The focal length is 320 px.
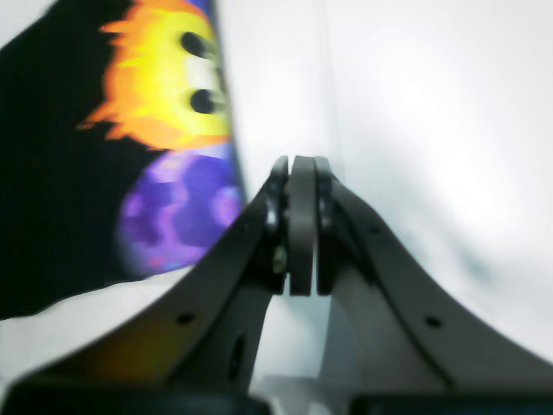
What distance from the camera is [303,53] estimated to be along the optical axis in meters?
0.19

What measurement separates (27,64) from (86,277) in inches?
6.76

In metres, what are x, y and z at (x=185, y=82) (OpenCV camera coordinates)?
(-0.054, -0.076, 0.198)

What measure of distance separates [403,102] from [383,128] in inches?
0.66

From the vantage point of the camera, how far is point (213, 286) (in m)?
0.07

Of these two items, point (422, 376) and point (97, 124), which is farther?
point (97, 124)

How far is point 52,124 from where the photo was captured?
0.812 feet

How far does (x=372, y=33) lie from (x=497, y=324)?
6.56 inches

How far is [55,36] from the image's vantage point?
0.813ft

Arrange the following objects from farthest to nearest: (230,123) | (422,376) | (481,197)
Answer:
(230,123)
(481,197)
(422,376)

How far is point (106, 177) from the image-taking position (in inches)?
8.80

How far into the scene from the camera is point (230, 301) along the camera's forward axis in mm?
65

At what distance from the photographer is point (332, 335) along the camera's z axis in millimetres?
179

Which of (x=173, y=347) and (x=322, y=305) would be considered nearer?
(x=173, y=347)

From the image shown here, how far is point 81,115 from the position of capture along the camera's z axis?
0.766 feet

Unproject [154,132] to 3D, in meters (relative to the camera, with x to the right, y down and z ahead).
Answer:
(-0.075, -0.046, 0.205)

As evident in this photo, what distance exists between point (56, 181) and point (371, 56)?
234 millimetres
